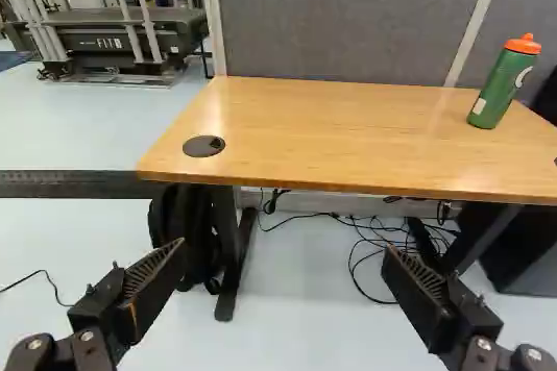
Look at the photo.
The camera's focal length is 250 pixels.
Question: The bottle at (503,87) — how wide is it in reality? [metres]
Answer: 0.074 m.

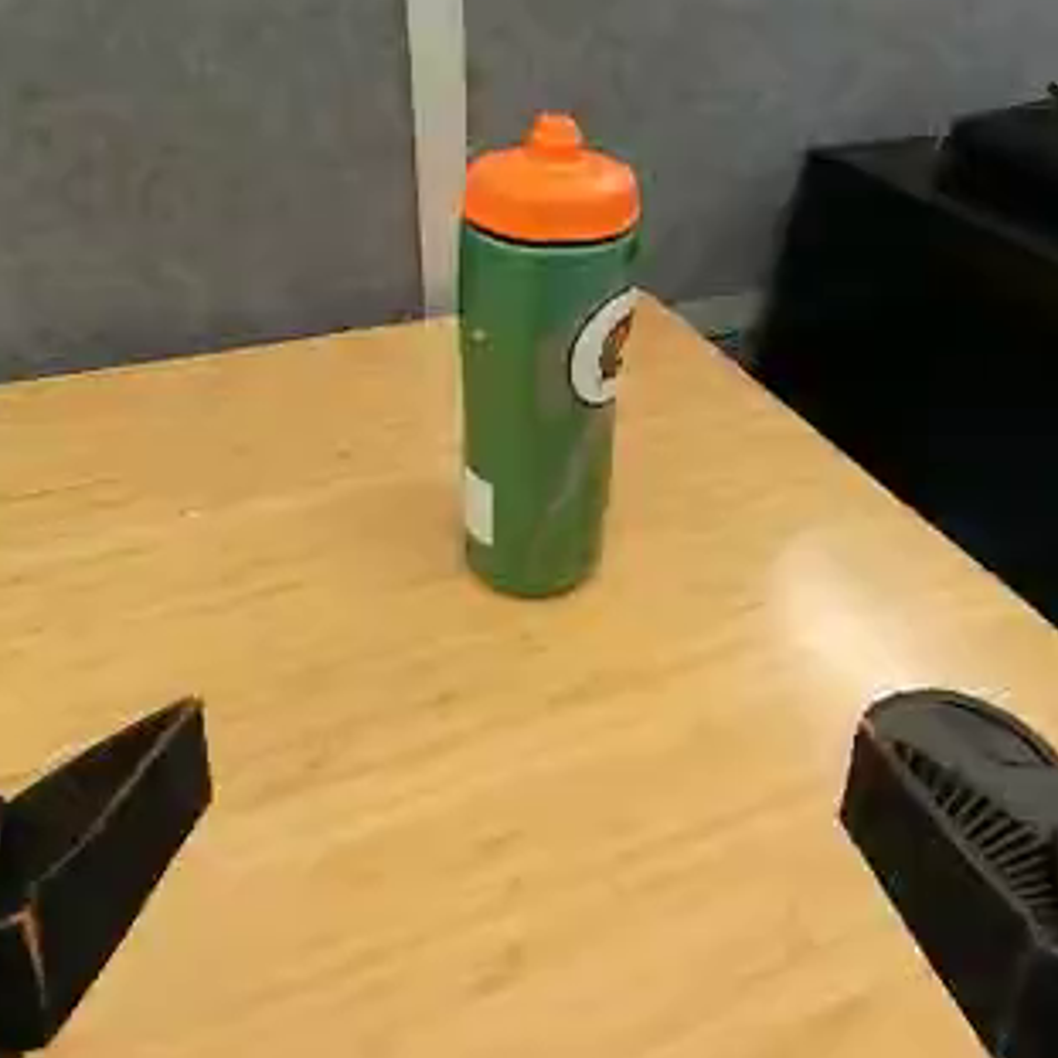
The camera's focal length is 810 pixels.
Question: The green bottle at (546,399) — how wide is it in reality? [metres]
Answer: 0.068 m.

